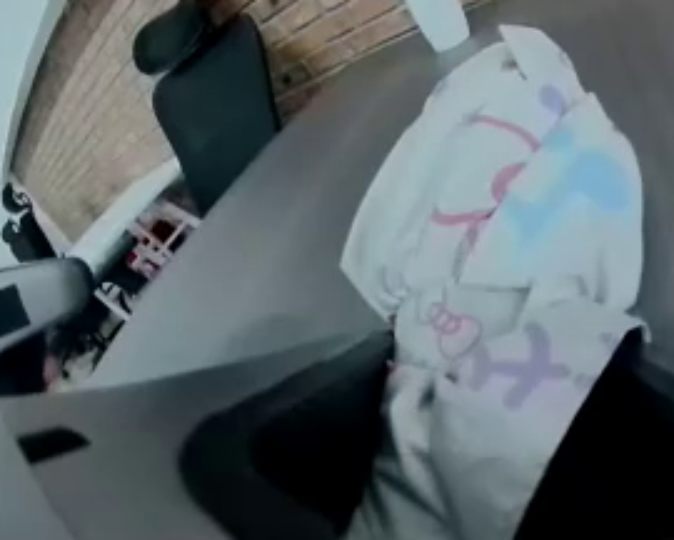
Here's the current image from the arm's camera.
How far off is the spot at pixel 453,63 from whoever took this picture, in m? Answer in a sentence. Along the camera's viewing axis, the spot at pixel 453,63 is 0.425 m out.
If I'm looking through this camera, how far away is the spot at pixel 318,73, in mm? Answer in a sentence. Seen from the camera, the spot at pixel 318,73 lies at a depth of 906 mm.
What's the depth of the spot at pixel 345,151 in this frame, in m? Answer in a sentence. The z-distance from the camera to the spot at pixel 345,151 is 0.434 m.
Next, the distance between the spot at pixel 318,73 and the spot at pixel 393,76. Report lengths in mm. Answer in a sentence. As the crow flies, the spot at pixel 318,73 to the spot at pixel 393,76 is 442 mm.
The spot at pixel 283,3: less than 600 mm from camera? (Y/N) N
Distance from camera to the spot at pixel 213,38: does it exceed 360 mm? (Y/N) Y
